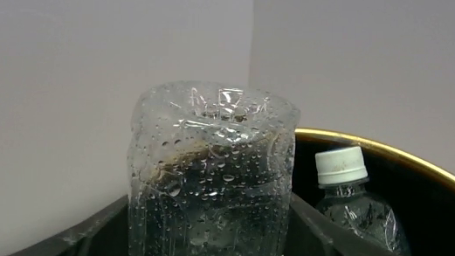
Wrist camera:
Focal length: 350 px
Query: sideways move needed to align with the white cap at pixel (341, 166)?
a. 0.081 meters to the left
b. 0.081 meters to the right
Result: b
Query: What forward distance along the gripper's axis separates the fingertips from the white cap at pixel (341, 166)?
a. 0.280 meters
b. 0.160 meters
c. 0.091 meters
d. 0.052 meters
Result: d
